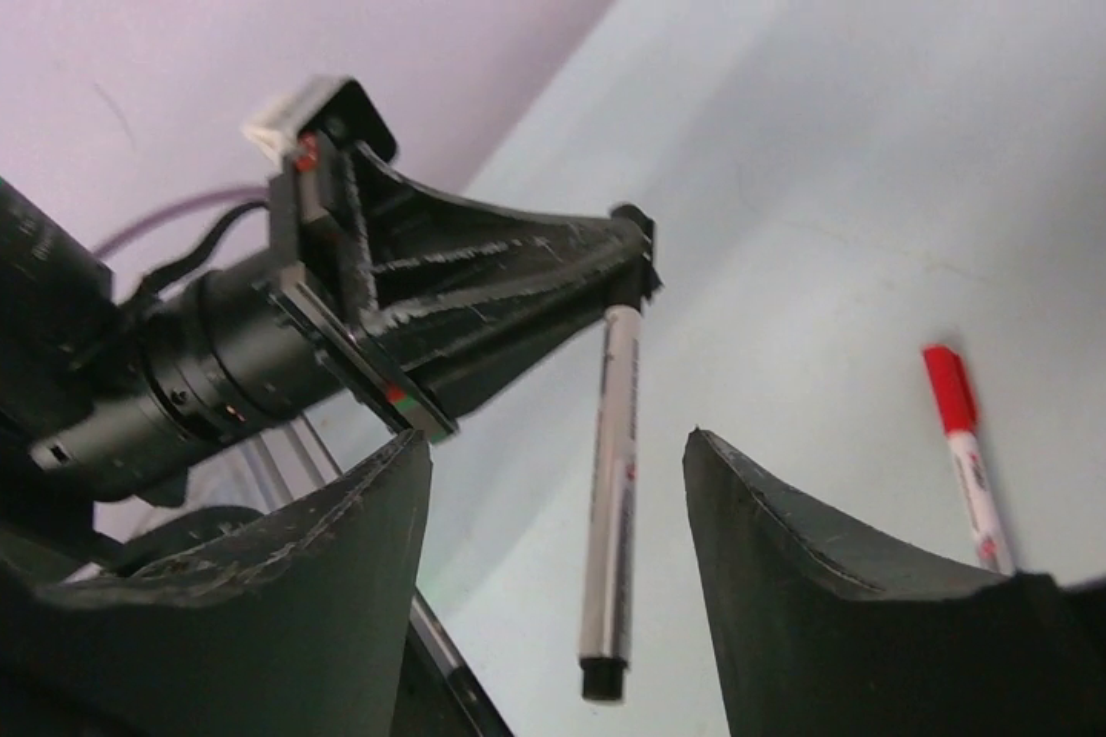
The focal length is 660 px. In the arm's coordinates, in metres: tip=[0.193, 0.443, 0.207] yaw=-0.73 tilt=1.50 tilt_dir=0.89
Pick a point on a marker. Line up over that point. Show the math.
Marker: pixel (959, 413)
Where the gripper would land: (598, 475)
Offset right in the picture ≈ 0.082 m
Offset up in the picture ≈ 0.070 m
Picture right, in the arm's axes = (cos(yaw), sin(yaw)) = (cos(-0.73), sin(-0.73)) = (0.745, -0.667)
Picture up, in the arm's axes = (-sin(yaw), cos(yaw)) = (0.667, 0.745)
Move = offset right × picture right + offset up × picture up = 0.082 × (0.745, -0.667) + 0.070 × (0.667, 0.745) = (0.108, -0.003) m
New position = tip + move = (0.193, 0.443) + (0.108, -0.003) = (0.301, 0.440) m
Distance to move = √(0.108² + (-0.003)²) = 0.108 m
Already lined up (within 0.02 m)? 0.108 ≥ 0.02, so no
